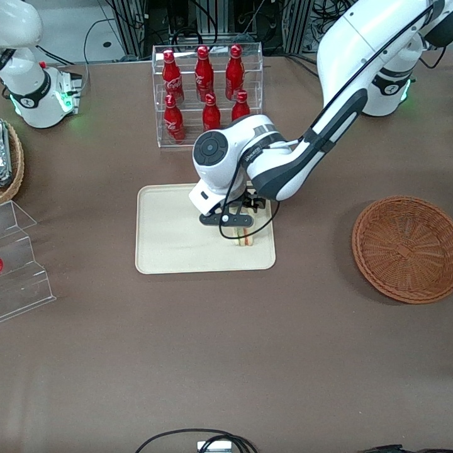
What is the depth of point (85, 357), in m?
1.029
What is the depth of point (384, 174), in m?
1.183
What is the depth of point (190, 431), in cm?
95.3
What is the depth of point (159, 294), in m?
1.082
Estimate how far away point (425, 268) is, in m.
1.055
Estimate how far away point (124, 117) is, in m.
1.308
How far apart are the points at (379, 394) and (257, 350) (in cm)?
29.7
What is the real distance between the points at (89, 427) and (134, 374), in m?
0.152
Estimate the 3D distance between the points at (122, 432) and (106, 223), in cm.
53.7
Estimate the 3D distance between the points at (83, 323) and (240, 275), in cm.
42.3
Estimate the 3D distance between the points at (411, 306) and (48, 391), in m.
0.917
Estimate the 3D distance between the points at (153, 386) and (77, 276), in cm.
35.4
